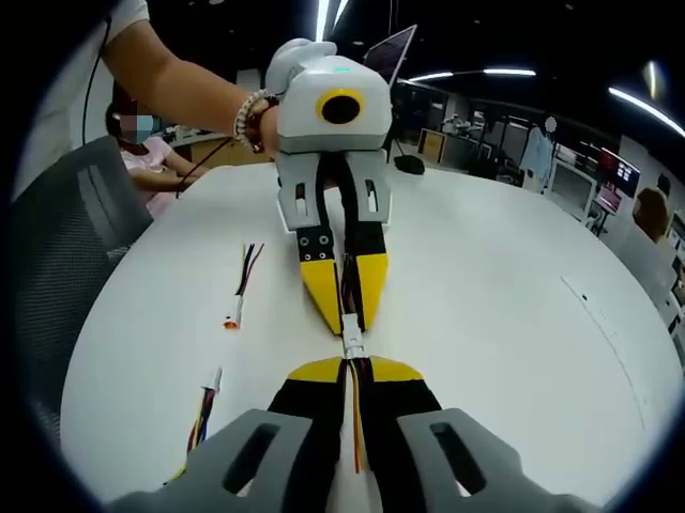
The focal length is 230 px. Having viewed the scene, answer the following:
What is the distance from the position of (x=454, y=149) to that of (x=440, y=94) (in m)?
1.71

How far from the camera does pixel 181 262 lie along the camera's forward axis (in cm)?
17.9

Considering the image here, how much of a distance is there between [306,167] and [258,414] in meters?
0.15

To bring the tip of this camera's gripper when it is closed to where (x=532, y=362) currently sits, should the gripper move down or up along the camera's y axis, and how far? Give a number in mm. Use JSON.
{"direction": "down", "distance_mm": 25}

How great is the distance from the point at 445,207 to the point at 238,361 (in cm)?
34.4

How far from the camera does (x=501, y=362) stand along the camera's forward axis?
0.12m

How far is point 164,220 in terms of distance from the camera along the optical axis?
243 millimetres

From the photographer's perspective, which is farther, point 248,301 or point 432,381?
point 248,301

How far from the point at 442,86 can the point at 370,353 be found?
6082 mm

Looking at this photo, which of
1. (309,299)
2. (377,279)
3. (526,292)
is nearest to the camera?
(377,279)

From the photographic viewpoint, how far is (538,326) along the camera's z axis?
0.487 ft

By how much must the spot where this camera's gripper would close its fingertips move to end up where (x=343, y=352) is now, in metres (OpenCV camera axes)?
(-0.016, 0.001, 0.003)

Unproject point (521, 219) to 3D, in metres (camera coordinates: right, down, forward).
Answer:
(0.349, -0.083, 0.362)

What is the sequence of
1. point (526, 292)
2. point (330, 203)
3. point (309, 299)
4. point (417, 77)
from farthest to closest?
point (417, 77), point (330, 203), point (526, 292), point (309, 299)

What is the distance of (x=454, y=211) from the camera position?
0.33 m

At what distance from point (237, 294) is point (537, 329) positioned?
10.16 inches

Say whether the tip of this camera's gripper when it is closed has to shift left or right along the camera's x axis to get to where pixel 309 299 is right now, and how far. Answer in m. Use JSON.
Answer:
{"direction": "left", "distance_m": 0.041}

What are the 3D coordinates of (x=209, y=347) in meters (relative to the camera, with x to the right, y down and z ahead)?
(-0.092, 0.057, 0.118)

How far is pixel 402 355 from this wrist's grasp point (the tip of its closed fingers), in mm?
22

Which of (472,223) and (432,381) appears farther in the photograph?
(472,223)

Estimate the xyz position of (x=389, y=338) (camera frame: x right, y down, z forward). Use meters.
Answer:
(0.025, 0.051, 0.141)

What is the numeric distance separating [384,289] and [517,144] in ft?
16.65

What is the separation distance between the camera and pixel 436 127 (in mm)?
4364

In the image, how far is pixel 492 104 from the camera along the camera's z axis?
3.41 meters

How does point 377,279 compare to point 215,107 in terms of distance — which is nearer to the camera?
point 377,279

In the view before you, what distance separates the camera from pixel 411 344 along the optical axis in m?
0.14

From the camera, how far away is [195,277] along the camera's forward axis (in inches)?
6.55
